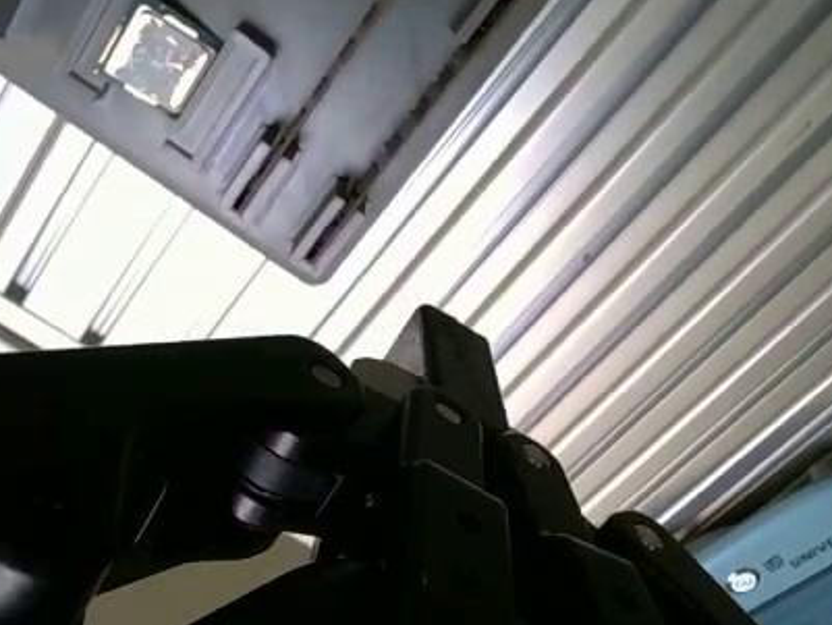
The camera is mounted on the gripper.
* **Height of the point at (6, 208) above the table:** 0.00 m
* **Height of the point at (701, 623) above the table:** 0.28 m
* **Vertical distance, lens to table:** 0.35 m
